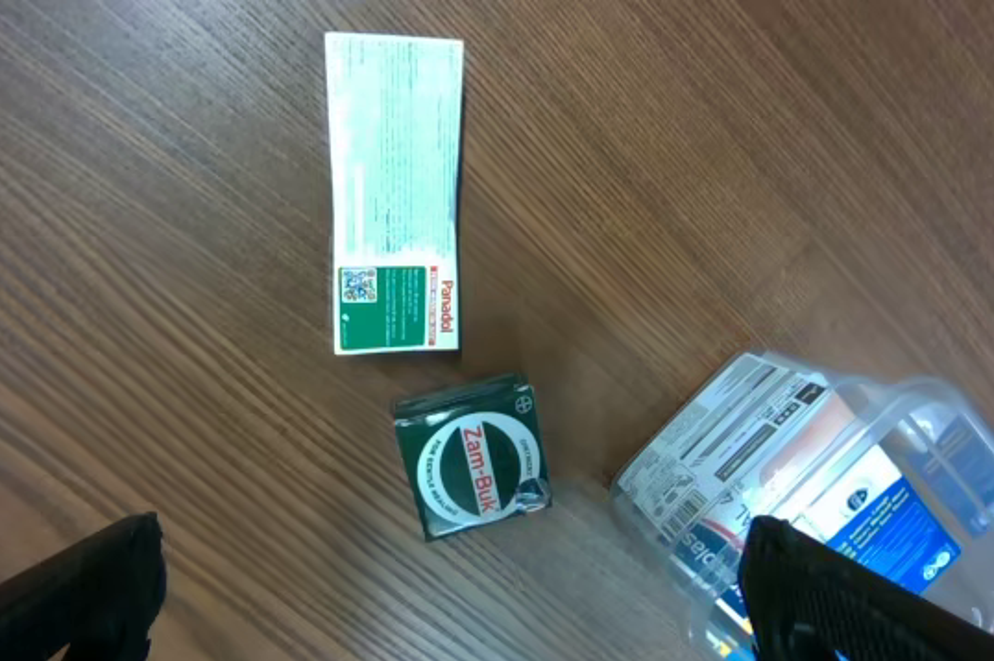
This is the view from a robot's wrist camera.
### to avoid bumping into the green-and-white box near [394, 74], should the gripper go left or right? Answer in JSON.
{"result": "right"}

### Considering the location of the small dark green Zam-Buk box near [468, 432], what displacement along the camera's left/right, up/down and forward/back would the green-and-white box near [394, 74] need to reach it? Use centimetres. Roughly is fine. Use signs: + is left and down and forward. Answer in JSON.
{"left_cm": -3, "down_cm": 14, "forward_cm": 4}

